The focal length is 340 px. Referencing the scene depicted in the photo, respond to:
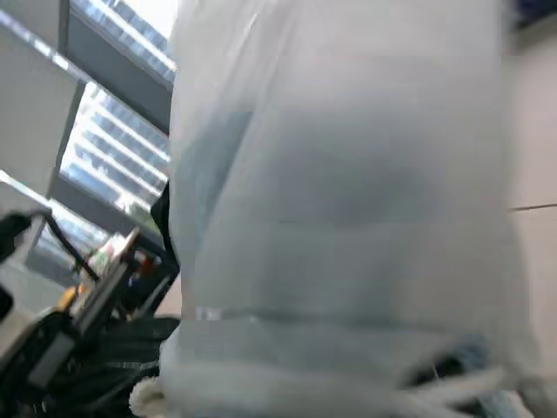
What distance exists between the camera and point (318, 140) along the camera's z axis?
7.8cm

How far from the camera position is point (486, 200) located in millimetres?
82

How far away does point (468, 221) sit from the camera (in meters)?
0.081

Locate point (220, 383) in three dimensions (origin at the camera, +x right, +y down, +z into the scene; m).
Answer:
(-0.012, 0.041, 0.080)

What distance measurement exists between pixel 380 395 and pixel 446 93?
2.74 inches

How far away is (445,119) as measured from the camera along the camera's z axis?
0.263ft

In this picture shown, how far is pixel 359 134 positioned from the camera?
0.078 meters

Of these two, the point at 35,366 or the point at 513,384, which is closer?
the point at 513,384

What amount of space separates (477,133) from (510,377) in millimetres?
58

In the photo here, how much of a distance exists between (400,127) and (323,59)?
24mm

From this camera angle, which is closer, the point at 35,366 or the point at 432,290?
the point at 432,290

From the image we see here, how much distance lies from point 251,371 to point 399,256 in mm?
42

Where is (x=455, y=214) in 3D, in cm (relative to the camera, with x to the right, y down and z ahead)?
(4.3, 0.1, 8.0)

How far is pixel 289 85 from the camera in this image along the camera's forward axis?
0.080 meters

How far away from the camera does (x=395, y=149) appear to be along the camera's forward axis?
78mm

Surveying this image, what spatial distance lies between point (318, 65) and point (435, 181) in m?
0.038

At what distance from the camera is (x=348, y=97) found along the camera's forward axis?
0.254 ft

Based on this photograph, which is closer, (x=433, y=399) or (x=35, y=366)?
(x=433, y=399)

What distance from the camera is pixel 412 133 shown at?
0.258 ft

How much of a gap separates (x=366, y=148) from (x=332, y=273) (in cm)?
2.9

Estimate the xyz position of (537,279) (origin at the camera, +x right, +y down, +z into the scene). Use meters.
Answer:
(0.113, 0.030, 0.147)
